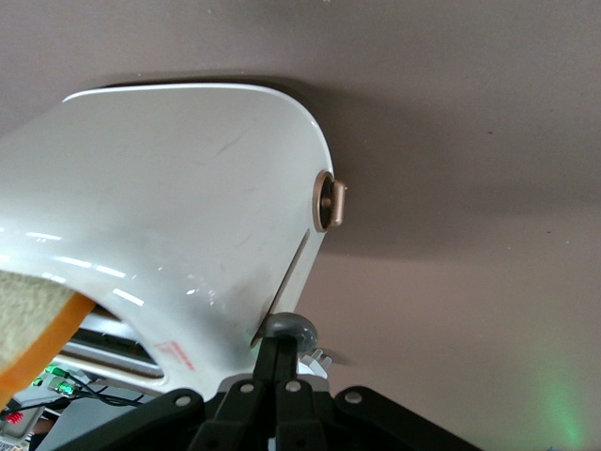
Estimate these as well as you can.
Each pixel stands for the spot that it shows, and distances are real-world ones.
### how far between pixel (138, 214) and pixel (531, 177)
22.6 centimetres

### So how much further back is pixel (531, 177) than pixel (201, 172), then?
5.9 centimetres

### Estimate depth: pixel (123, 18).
23.7 centimetres

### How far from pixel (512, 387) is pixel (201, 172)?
39.3 centimetres

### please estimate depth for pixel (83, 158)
18.1 centimetres

